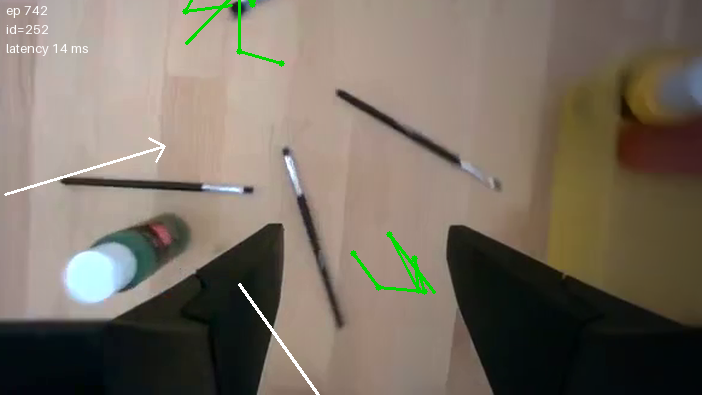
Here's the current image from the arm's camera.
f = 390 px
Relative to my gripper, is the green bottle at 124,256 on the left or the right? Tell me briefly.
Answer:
Should be left.
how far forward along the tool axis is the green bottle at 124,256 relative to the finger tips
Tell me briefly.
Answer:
Estimated 8.4 centimeters.
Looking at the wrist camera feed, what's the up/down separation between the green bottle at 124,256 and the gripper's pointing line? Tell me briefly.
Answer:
Target offset 5.9 centimeters down.
